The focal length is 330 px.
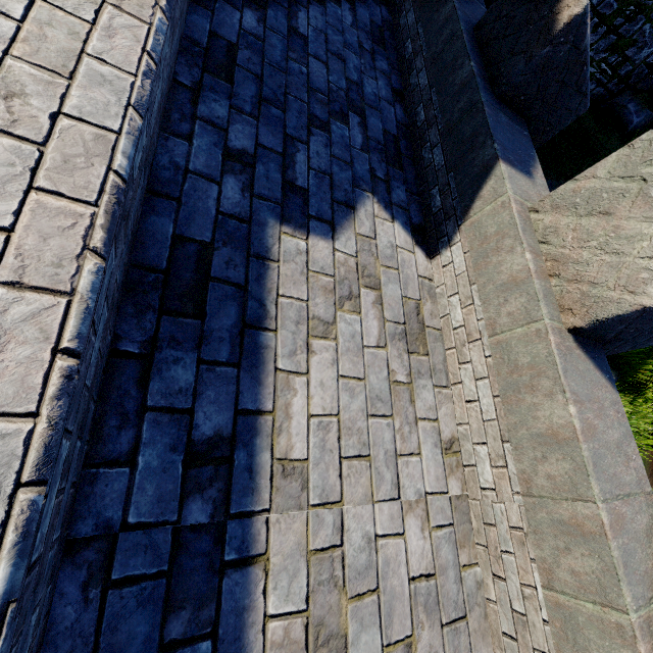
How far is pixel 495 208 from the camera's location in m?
3.27

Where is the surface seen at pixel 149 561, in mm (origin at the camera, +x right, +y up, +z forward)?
(-944, -1254, 1741)

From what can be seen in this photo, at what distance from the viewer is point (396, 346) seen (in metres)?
3.20

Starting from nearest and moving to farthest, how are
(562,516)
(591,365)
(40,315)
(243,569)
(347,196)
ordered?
(40,315) < (243,569) < (562,516) < (591,365) < (347,196)

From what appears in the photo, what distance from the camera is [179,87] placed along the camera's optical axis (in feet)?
9.59

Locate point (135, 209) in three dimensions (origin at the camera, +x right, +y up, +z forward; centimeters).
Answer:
(-111, 68, 189)

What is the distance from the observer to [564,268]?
9.44 ft

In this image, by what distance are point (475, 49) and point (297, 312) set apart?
423 centimetres

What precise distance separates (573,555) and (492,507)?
2.05 ft

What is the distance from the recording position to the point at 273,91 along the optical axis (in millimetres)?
3523

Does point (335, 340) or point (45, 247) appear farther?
point (335, 340)

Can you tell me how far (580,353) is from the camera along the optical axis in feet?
9.15

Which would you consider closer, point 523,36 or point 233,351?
point 233,351

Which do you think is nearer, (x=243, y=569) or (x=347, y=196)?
(x=243, y=569)

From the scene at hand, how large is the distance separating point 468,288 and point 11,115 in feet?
11.3

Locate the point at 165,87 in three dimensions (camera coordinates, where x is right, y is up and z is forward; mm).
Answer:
(-1169, 1740, 2375)

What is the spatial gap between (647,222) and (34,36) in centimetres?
377

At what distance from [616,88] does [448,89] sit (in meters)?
8.27

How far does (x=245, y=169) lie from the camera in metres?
2.99

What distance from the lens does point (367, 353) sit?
9.75 ft

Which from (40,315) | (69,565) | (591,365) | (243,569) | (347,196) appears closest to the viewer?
(40,315)

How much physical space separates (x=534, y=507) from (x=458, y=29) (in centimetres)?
547

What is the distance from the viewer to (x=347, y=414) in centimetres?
265
